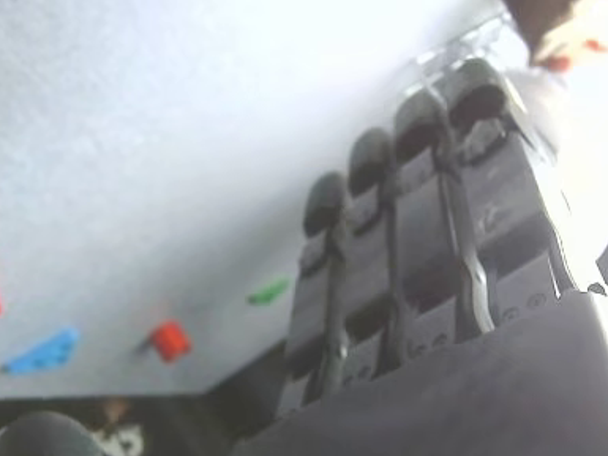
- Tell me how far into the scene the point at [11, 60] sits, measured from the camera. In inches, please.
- 7.9 inches
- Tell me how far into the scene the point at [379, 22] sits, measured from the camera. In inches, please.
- 12.4 inches
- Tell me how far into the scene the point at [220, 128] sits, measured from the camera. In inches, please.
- 12.1 inches
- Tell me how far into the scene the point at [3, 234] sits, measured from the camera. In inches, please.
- 10.7 inches
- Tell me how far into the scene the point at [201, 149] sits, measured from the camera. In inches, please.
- 12.3 inches
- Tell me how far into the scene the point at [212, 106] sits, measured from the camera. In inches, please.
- 11.3 inches
